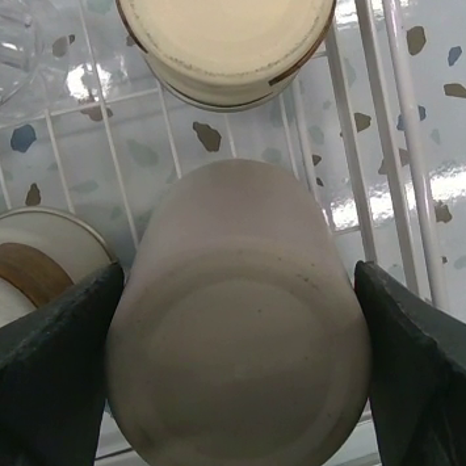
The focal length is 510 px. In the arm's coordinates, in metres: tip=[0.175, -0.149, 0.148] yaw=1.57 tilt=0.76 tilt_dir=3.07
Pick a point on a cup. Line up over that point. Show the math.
Cup: pixel (238, 353)
Where the gripper would land: (242, 272)
Error right in the picture ≈ -0.002 m
Error up in the picture ≈ -0.010 m
Picture right, in the arm's axes = (cos(yaw), sin(yaw)) = (cos(1.57), sin(1.57)) = (0.001, 1.000)
Picture up, in the arm's axes = (-sin(yaw), cos(yaw)) = (-1.000, 0.001)
Move = error right × picture right + error up × picture up = -0.002 × (0.001, 1.000) + (-0.010) × (-1.000, 0.001) = (0.010, -0.002) m
New position = tip + move = (0.175, -0.149) + (0.010, -0.002) = (0.185, -0.151) m
Distance to move = √(0.010² + (-0.002)²) = 0.010 m
Lined up to begin with (within 0.02 m)? 0.010 < 0.02, so yes
